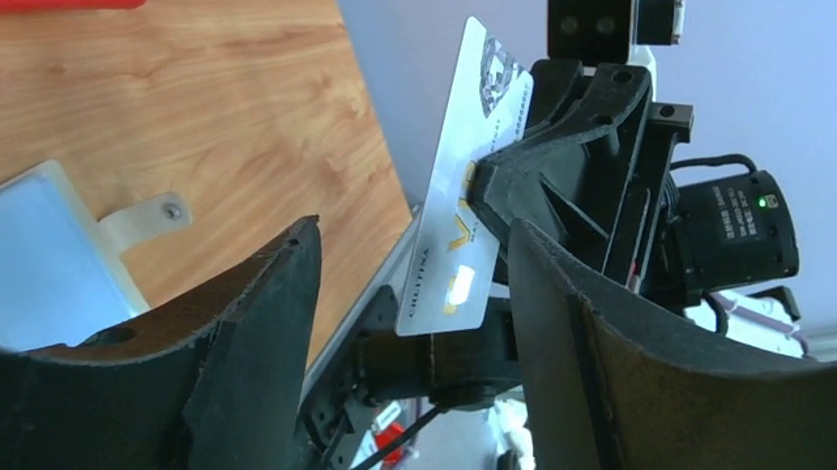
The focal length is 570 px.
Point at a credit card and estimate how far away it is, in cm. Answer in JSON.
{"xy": [443, 300], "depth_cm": 16.2}
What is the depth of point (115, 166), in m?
0.32
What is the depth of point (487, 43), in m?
0.16
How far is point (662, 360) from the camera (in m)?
0.06
